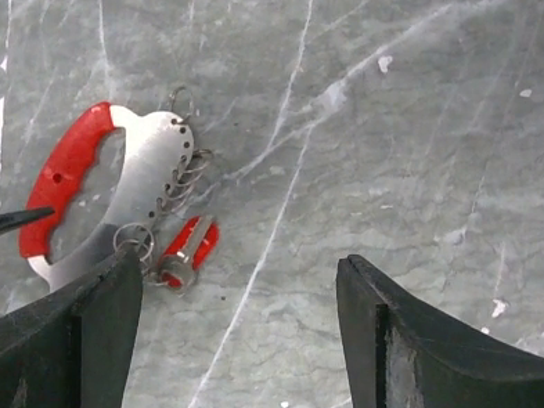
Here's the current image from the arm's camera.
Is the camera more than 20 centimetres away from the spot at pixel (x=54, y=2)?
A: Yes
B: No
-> A
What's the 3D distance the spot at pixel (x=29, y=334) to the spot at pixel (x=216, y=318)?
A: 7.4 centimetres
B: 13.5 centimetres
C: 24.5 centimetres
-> C
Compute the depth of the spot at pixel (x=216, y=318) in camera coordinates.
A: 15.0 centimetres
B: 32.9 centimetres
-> B
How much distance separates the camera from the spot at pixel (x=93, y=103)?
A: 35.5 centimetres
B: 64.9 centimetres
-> A
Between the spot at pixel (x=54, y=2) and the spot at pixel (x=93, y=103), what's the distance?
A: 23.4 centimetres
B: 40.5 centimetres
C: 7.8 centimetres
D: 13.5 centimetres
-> C
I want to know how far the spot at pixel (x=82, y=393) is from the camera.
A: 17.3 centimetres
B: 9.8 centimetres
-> B
